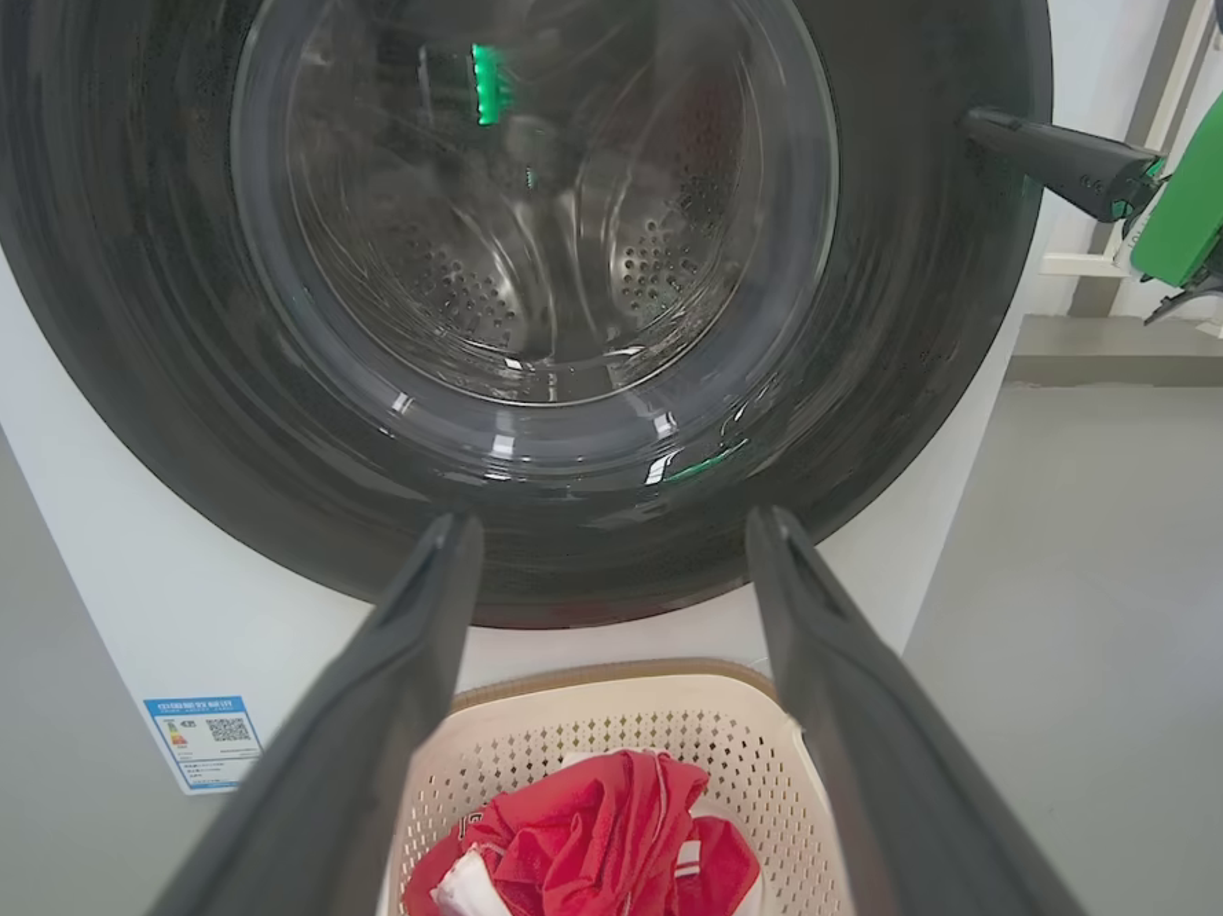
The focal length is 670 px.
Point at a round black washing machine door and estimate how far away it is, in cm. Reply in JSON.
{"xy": [99, 249], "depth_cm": 29.9}
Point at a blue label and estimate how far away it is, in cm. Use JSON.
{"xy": [202, 736], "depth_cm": 50.6}
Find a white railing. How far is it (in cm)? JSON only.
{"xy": [1080, 266], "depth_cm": 140.2}
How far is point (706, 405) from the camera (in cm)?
44.2
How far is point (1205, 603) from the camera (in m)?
0.858
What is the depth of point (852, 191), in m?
0.347
